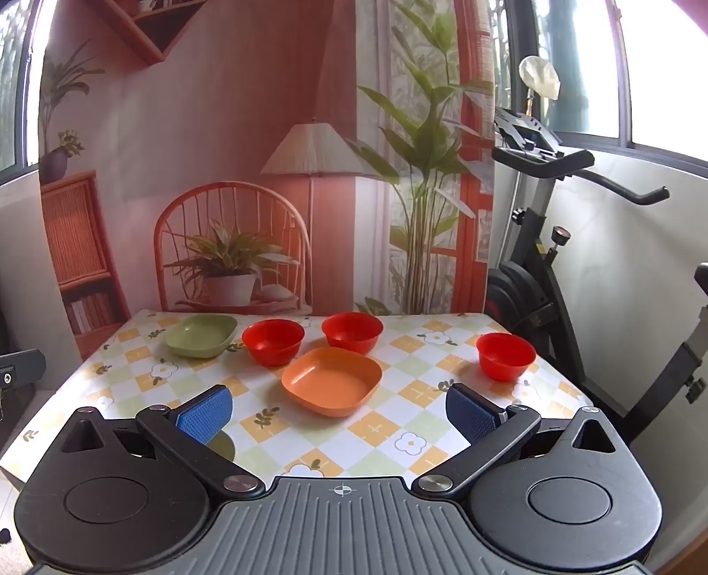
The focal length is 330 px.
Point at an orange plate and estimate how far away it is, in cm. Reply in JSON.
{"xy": [330, 382], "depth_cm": 56.7}
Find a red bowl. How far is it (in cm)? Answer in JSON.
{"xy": [352, 330], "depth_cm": 69.7}
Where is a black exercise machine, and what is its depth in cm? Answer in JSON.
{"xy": [525, 298], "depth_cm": 87.8}
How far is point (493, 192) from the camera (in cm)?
82.8
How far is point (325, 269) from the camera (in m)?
0.888
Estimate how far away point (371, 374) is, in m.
0.556
